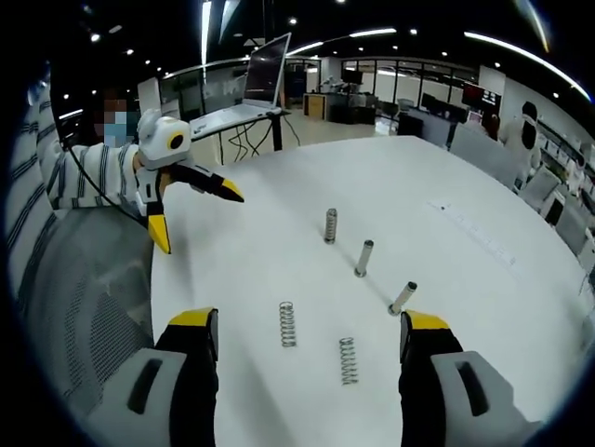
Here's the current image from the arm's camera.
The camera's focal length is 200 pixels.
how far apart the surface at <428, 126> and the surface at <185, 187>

Looks like 470.3 cm.

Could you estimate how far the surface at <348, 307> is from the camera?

Estimated at 22.0 cm.

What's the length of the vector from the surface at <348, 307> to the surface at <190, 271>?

Around 23.2 cm, point to point.

